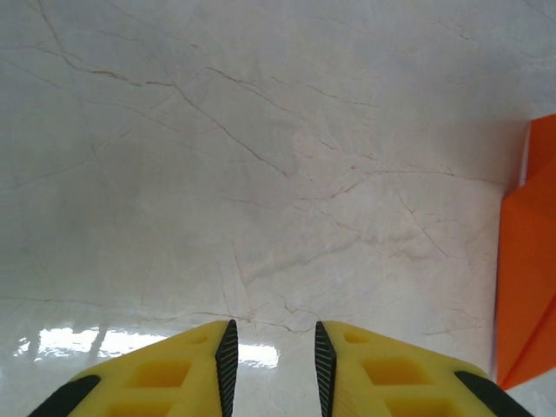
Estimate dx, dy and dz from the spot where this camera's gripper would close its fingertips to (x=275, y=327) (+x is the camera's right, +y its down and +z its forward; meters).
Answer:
(0.000, 0.020, 0.067)

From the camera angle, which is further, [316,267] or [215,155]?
[316,267]

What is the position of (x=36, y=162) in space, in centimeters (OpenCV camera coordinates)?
(-7.9, -1.6, 11.2)

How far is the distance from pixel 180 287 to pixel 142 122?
0.216 feet

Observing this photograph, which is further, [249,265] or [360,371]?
[249,265]

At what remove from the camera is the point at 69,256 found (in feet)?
0.391

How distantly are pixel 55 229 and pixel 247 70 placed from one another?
0.095 m

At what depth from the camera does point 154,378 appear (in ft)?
0.236

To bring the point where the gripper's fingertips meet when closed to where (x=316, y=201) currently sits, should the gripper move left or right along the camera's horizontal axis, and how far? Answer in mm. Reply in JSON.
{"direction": "right", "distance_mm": 20}

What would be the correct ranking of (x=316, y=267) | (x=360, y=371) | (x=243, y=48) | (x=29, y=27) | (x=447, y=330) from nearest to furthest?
1. (x=360, y=371)
2. (x=29, y=27)
3. (x=243, y=48)
4. (x=316, y=267)
5. (x=447, y=330)

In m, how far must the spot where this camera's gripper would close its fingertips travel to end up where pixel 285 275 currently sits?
0.067

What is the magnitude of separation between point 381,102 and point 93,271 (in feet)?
0.503

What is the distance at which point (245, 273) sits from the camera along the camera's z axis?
5.92 inches

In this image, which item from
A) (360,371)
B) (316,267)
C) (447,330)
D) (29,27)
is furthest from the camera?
(447,330)

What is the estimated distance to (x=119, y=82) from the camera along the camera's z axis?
12.1 centimetres

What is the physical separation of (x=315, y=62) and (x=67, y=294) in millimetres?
139

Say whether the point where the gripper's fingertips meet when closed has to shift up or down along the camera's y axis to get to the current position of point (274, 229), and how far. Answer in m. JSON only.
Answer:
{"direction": "up", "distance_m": 0.026}

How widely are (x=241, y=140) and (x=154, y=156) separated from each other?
3.6cm

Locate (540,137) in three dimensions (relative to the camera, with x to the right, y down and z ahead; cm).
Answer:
(18.2, -4.9, 22.9)

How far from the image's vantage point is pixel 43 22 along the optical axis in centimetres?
10.9

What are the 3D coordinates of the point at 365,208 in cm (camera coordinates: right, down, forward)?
(4.8, -0.1, 17.8)

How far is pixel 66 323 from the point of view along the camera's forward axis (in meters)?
0.121

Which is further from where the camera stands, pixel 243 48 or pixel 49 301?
pixel 243 48

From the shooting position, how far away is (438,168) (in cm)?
20.0

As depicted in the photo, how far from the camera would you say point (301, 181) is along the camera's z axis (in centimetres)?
15.9

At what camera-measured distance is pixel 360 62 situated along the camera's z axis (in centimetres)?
16.7

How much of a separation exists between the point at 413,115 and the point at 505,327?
0.549ft
